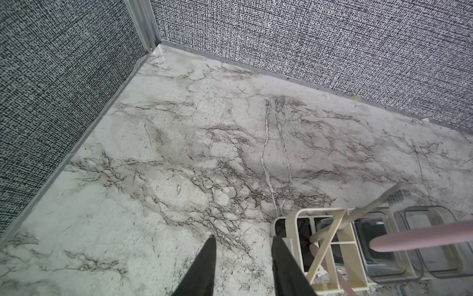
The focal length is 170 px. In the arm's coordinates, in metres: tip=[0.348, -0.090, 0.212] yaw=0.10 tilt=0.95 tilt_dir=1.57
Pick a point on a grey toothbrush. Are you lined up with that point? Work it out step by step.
Grey toothbrush: at (396, 195)
Going straight down, the gripper lands at: (225, 242)
Error right in the image ≈ 0.136 m
Error up in the image ≈ 0.033 m
Image right, in the arm's axes = (cos(yaw), sin(yaw)) = (cos(0.10), sin(0.10)) = (0.995, 0.100)
Image up, in the arm's axes = (-sin(yaw), cos(yaw)) = (-0.100, 0.995)
Move = error right × image right + error up × image up = 0.136 × (0.995, 0.100) + 0.033 × (-0.100, 0.995) = (0.132, 0.046) m
New position = tip + move = (0.348, -0.090) + (0.132, 0.046) = (0.480, -0.044) m
Distance to move = √(0.132² + 0.046²) = 0.140 m
Lined up (within 0.02 m)? 0.140 ≥ 0.02, so no
